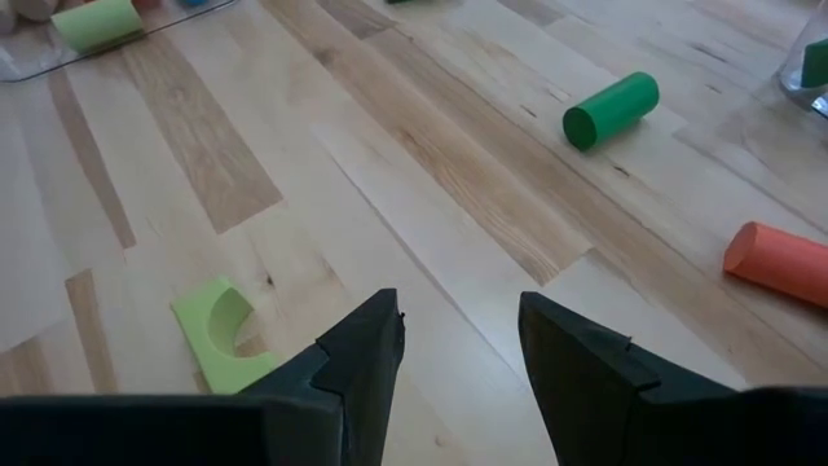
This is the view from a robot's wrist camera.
Q1. Please report the left/right offset of the green cylinder at [610, 109] from the gripper. Measure in centimeters.
A1. Just about 11.0 centimetres right.

Q2. Estimate how much forward motion is left before the fingertips draw level with the green cylinder at [610, 109]. Measure in centimeters.
A2. 18.4 centimetres more.

Q3. How much higher or lower than the tool line is the green cylinder at [610, 109], as seen by the wrist camera (centimeters)?
A3. Jog 3.7 centimetres up.

Q4. The orange cylinder at [780, 263] — left of the gripper or not? Reply YES or NO.
A4. NO

